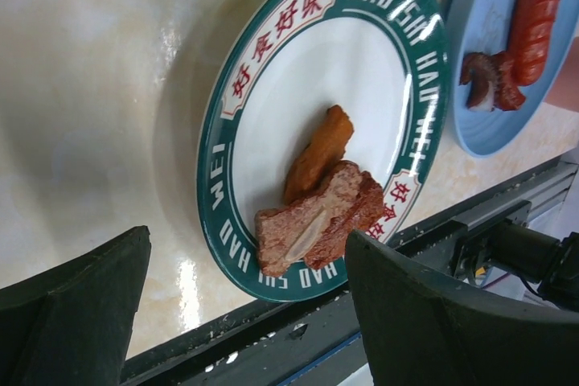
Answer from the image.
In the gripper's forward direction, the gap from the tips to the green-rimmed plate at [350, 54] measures 4.5 inches.
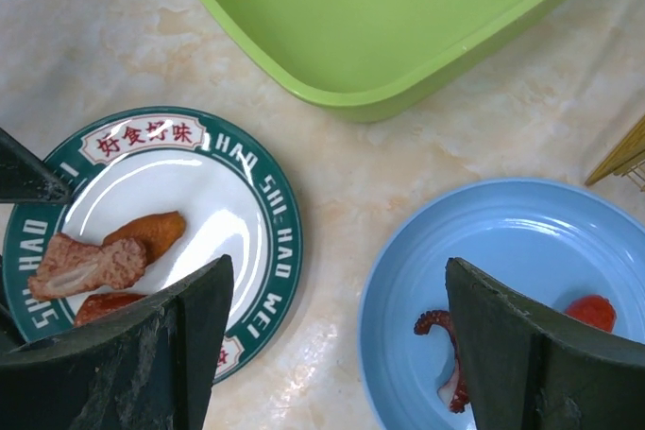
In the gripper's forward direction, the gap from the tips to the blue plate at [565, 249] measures 2.8 inches.
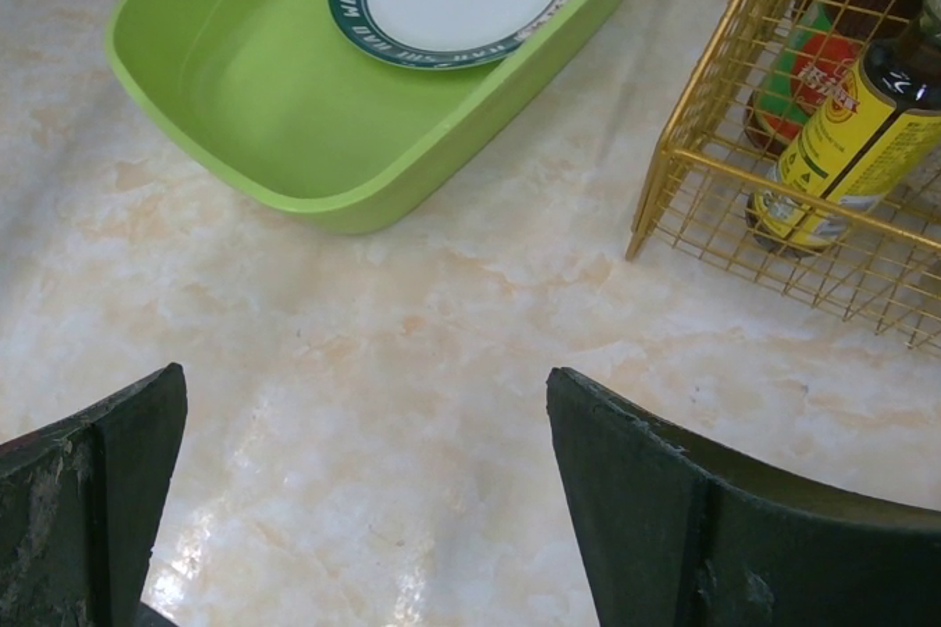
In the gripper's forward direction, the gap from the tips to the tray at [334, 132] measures 11.3 inches.
